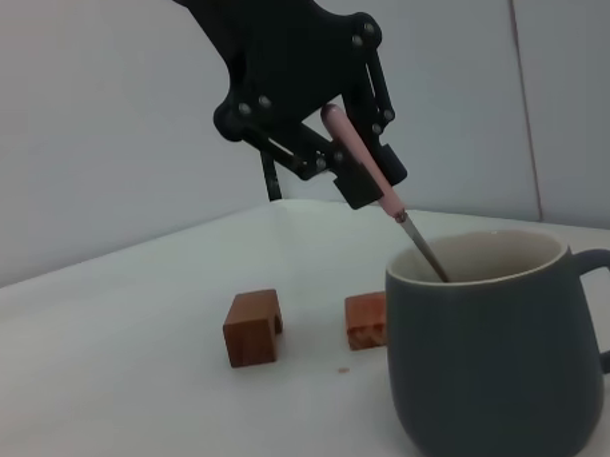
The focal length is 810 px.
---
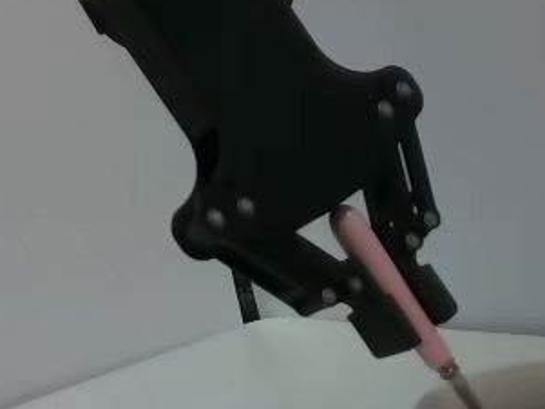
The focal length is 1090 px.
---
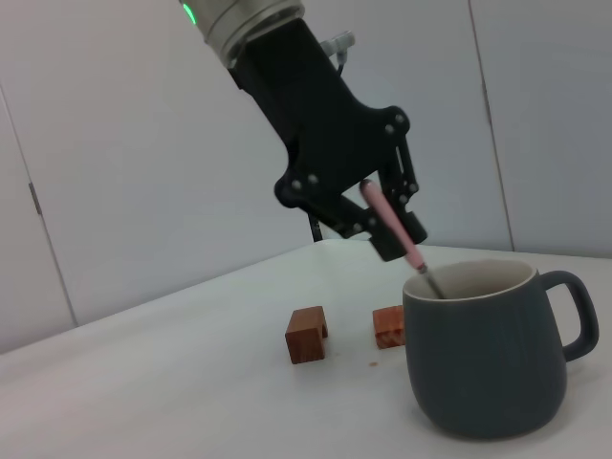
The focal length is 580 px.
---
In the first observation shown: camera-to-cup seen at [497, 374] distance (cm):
33.7
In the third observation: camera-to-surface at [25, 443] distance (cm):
47.8
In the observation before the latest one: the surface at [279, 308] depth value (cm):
101.2
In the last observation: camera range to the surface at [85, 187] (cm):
82.3
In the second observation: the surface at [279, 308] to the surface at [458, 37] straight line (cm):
36.0
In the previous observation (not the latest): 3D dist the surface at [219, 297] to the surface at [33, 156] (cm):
21.5
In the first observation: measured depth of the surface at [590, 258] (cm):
38.0
